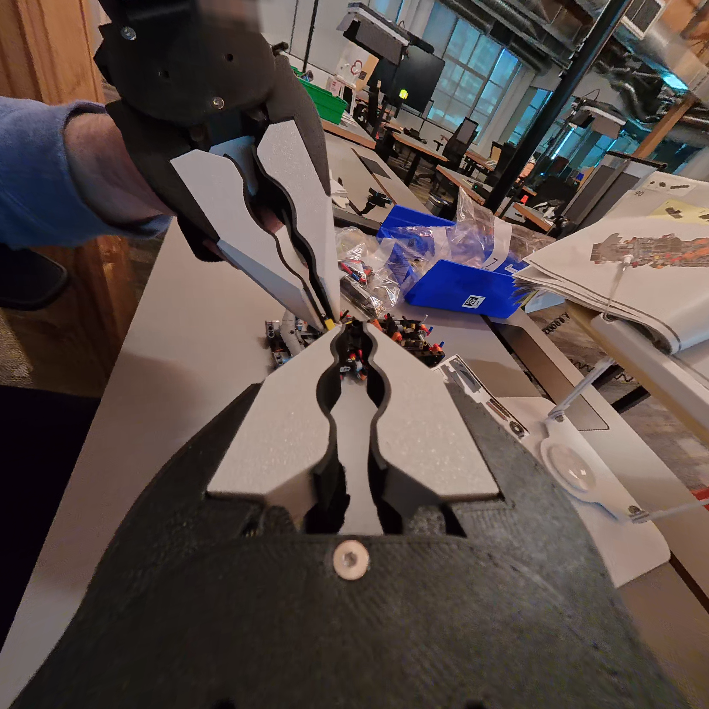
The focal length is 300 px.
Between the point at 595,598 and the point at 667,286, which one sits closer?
the point at 595,598

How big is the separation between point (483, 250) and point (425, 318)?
14.6 cm

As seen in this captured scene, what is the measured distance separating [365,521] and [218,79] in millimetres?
305

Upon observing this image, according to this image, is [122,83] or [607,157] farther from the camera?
[607,157]

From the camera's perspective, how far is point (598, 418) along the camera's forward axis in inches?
19.96

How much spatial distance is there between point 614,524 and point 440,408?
16.78 inches

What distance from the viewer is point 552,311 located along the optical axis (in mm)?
3169

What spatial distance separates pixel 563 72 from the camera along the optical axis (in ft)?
2.574

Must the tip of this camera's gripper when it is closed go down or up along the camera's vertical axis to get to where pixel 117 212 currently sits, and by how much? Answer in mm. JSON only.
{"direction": "up", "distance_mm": 85}

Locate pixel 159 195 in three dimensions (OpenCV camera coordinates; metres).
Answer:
(-0.090, -0.073, 0.137)

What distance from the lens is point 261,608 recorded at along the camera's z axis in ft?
0.144

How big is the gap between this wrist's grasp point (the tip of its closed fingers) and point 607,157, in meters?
0.951

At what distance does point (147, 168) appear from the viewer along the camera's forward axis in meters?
0.133

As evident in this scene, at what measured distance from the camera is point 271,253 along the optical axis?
0.143 m

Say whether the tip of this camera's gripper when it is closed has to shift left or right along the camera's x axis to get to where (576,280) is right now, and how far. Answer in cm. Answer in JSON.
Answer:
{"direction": "right", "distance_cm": 26.8}

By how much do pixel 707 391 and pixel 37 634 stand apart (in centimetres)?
48.3

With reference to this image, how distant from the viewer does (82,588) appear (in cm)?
17.5

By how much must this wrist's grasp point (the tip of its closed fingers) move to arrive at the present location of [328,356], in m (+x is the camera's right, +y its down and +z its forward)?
(-0.010, 0.015, -0.046)

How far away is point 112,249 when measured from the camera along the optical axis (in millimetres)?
588

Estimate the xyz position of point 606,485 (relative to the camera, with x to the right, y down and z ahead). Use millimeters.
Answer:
(329, 171, 388)

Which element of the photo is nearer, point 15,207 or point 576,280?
point 15,207

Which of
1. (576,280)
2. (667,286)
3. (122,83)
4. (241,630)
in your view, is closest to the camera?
(241,630)

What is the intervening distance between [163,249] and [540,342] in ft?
2.334

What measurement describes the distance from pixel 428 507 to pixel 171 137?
0.180m

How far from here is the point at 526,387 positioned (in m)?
0.495

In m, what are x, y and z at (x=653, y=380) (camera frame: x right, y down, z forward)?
(0.280, 0.024, 0.278)

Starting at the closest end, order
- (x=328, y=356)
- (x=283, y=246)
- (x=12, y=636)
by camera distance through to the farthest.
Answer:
(x=328, y=356) < (x=12, y=636) < (x=283, y=246)
